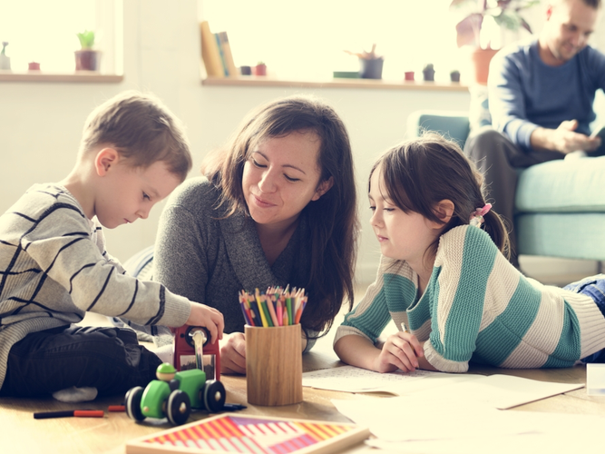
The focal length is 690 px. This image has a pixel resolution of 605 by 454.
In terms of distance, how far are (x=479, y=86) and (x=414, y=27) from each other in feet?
3.10

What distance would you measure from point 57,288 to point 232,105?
2.18m

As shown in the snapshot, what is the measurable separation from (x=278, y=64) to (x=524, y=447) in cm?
293

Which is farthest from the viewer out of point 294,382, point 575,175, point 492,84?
point 492,84

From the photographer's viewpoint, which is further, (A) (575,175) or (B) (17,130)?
(B) (17,130)

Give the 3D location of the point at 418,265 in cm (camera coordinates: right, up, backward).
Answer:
(22, -7, -131)

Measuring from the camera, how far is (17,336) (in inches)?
41.0

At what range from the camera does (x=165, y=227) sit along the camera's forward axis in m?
1.38

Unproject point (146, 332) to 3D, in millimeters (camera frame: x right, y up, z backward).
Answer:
(-380, -258, -1674)

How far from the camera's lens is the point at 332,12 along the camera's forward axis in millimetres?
3597

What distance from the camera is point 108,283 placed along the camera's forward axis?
100 centimetres

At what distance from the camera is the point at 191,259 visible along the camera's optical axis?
1366mm

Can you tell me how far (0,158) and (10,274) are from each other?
6.59 ft

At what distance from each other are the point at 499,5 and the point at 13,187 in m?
2.40

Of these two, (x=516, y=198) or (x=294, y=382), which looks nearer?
(x=294, y=382)

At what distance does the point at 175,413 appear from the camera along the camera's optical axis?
34.3 inches

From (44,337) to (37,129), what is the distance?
2050 mm

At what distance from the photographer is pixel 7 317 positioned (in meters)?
1.05

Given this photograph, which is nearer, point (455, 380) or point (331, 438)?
point (331, 438)

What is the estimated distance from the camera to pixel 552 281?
3270mm

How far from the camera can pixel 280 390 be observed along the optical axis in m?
0.99

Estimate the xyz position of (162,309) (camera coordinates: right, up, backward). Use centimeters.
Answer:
(-21, -12, -103)

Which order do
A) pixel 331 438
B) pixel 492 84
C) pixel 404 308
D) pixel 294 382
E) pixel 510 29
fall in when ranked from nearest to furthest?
pixel 331 438 < pixel 294 382 < pixel 404 308 < pixel 492 84 < pixel 510 29
